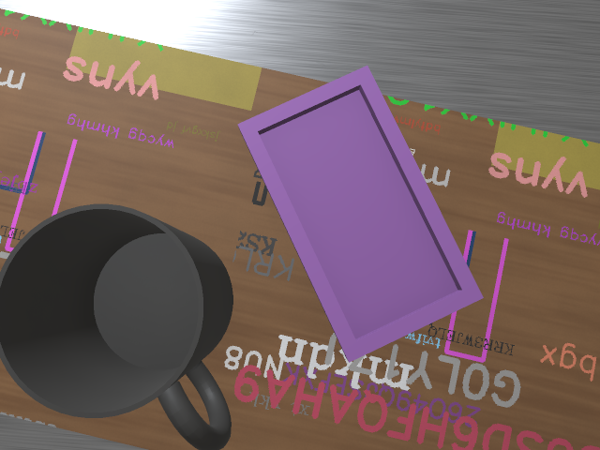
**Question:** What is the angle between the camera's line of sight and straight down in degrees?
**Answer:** approx. 6°

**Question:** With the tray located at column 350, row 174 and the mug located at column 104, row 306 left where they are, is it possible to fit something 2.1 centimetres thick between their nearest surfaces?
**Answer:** yes

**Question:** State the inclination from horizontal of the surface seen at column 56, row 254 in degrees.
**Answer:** approx. 90°

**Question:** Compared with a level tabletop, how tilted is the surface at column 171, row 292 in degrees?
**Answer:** approx. 0°

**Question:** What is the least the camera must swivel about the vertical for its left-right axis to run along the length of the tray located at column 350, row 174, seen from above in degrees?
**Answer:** approx. 65°

